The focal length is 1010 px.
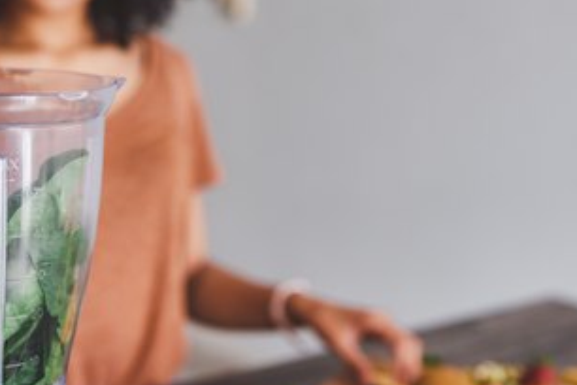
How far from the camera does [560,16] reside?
2.27 meters

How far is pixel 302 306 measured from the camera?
1.34 m

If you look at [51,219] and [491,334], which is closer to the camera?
[51,219]

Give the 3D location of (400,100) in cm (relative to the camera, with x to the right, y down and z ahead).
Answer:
(29, -24, 265)

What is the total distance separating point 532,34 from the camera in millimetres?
2331

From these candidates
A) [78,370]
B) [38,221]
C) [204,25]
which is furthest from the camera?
[204,25]

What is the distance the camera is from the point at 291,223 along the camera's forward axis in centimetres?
300

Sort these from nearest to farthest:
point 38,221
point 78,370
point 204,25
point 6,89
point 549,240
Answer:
point 38,221
point 6,89
point 78,370
point 549,240
point 204,25

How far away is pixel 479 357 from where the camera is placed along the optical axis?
1.40 m

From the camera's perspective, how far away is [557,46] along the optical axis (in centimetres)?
229

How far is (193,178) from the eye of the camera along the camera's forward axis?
1.58 m

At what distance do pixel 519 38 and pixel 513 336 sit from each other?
1.04 m

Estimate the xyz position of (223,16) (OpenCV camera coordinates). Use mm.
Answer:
(-198, -535, 3038)

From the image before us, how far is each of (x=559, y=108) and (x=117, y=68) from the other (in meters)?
1.19

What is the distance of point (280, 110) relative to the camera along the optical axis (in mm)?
2955

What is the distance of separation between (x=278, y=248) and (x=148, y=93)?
1.62 m

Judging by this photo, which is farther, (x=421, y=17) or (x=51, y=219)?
(x=421, y=17)

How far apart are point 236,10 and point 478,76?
0.82 metres

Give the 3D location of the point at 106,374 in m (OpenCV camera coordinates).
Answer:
(-0.27, 0.27, 1.46)

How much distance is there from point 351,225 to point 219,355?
51 cm

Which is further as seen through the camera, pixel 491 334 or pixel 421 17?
pixel 421 17

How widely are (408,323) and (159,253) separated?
4.28 feet

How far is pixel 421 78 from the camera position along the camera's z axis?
2586mm
